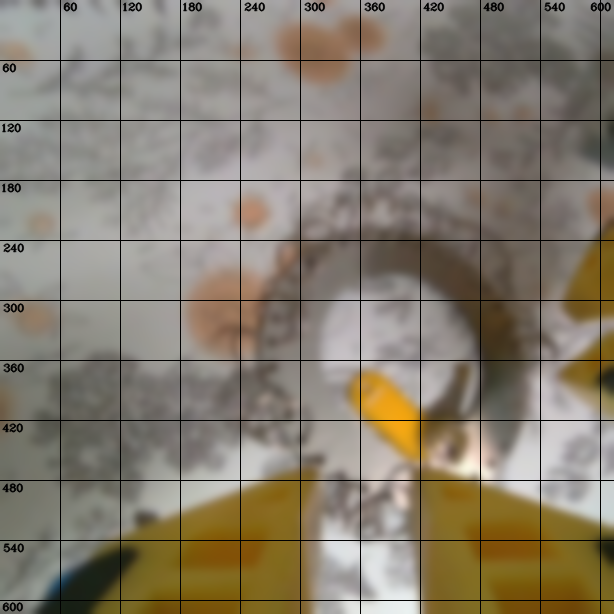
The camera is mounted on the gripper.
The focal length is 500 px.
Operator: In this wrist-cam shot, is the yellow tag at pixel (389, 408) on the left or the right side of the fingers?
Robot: right
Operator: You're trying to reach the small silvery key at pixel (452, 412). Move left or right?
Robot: right
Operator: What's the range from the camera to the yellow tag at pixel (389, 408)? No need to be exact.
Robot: about 9 inches
